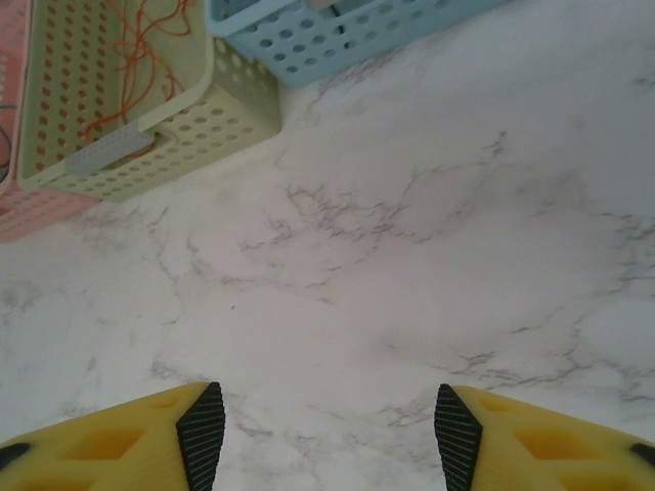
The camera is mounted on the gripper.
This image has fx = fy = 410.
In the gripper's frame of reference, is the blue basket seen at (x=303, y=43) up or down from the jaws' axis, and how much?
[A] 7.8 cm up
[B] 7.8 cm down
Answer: A
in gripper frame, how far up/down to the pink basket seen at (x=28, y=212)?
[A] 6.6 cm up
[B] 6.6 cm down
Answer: B
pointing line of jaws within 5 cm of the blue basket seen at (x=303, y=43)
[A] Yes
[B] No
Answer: B
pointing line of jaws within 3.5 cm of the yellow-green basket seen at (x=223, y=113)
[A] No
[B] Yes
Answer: A
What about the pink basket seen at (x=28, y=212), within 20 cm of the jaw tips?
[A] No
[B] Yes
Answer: A
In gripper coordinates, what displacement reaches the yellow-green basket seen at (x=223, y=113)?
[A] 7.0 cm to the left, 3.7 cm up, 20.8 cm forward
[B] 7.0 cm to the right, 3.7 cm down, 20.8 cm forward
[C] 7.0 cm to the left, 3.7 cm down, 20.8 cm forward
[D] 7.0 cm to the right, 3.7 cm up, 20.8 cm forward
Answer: A
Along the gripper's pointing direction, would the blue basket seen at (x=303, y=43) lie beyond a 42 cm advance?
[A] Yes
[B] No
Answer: B
